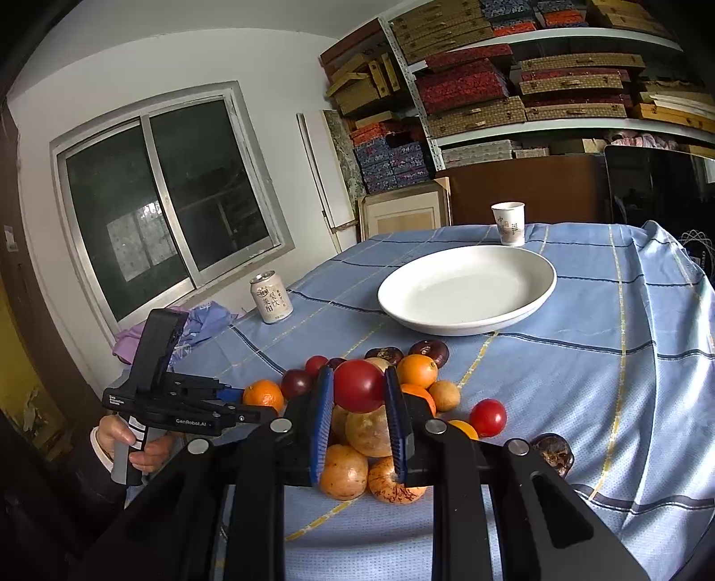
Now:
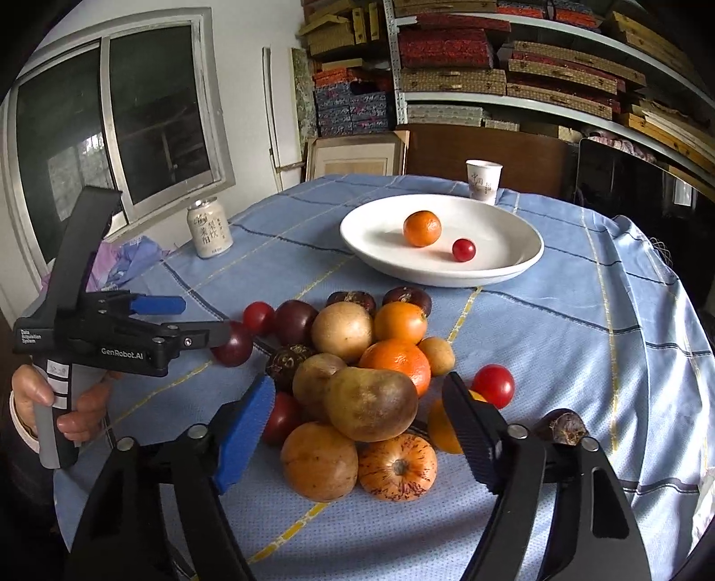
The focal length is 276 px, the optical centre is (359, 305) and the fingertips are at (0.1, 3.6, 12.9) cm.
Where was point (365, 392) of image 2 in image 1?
[366, 419]
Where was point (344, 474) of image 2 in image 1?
[354, 477]
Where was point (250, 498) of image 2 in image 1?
[294, 499]
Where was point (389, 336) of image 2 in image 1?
[404, 383]
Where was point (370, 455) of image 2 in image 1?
[375, 467]
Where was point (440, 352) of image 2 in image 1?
[445, 392]
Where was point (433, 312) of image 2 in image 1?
[450, 359]
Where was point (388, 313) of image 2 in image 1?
[405, 365]
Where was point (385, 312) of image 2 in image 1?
[403, 364]
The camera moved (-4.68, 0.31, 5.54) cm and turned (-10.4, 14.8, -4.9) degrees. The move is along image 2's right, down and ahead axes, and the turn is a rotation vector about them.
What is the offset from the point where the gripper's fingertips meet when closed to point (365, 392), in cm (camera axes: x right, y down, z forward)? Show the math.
Match in image 1: (366, 419)
Lens distortion: small
With the camera's turn undone = (366, 419) rotated by (10.4, -14.8, 4.9) degrees = (287, 363)
Parallax in x = 287 - 365 = -78 px
Pixels from centre = 287 - 359 = -72 px
Depth = (focal length × move right - pixels from centre × move ahead) / parallax = (276 × (-4.68) - (-72) × 5.54) / (-78) = (-1291.68 - (-398.88)) / (-78) = -892.8 / (-78) = 11.4 cm
Right of the camera = (x - centre x) × depth / focal length = (365 - 359) × 11.4 / 276 = 0.2 cm
Down from the camera = (y - centre y) × depth / focal length = (392 - 305) × 11.4 / 276 = 3.6 cm
From the fingertips = (right, down, depth) - fingertips = (0.2, 3.6, 11.4) - (0.1, 3.6, 12.9) = (0.1, 0.0, -1.5) cm
Is that point where the fingertips would close? yes
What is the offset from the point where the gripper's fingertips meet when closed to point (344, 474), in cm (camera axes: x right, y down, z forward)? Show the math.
Match in image 1: (354, 477)
Lens distortion: large, but it mostly cancels out here
With the camera's turn undone = (354, 477) rotated by (10.4, -14.8, 4.9) degrees = (272, 415)
Parallax in x = 272 - 344 = -72 px
Pixels from centre = 272 - 359 = -87 px
Depth = (focal length × move right - pixels from centre × move ahead) / parallax = (276 × (-4.68) - (-87) × 5.54) / (-72) = (-1291.68 - (-481.98)) / (-72) = -809.7 / (-72) = 11.2 cm
Right of the camera ≈ -0.7 cm
Down from the camera ≈ 8.0 cm
From the fingertips = (right, down, depth) - fingertips = (-0.7, 8.0, 11.2) - (0.1, 3.6, 12.9) = (-0.8, 4.4, -1.7) cm
Is that point where the fingertips would close? no
